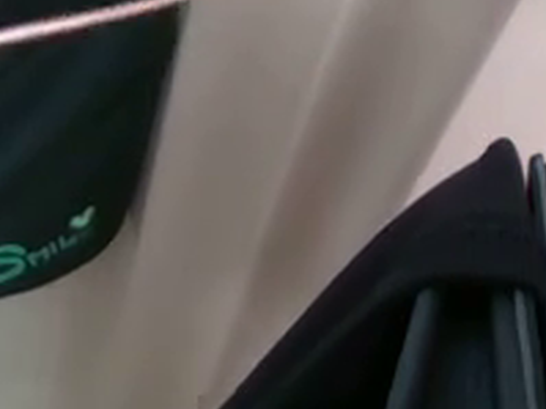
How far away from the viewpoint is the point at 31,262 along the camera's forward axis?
2.383 feet

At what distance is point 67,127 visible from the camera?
61.4cm

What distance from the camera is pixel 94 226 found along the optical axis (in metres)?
0.749

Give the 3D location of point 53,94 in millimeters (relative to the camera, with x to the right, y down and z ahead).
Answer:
(-128, -66, 578)

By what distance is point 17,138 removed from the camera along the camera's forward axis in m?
0.591

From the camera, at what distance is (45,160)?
2.057ft

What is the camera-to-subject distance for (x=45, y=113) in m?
0.586

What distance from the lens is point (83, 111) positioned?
2.003 ft

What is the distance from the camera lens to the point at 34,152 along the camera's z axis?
0.610 m

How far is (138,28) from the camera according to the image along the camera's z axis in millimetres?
589
